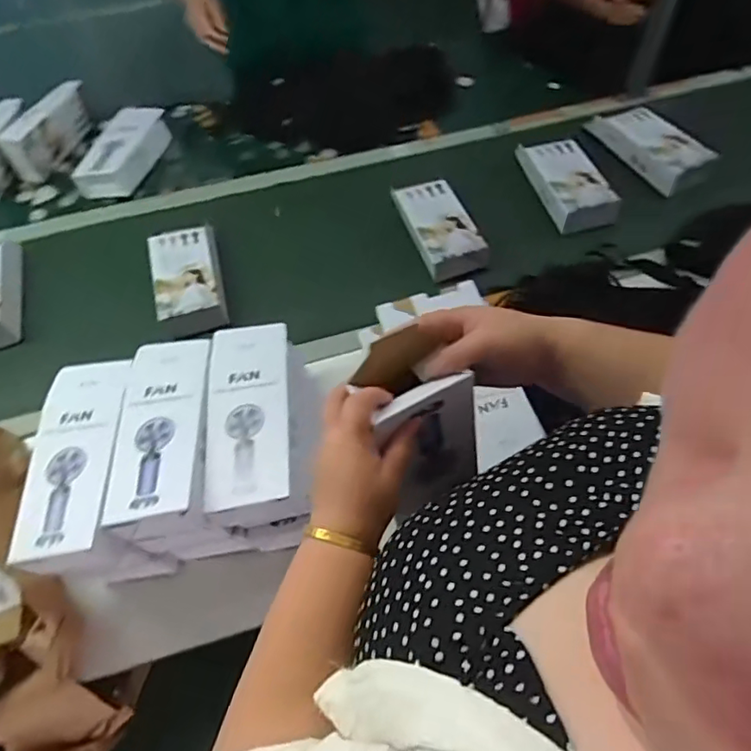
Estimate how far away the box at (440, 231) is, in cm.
101.0
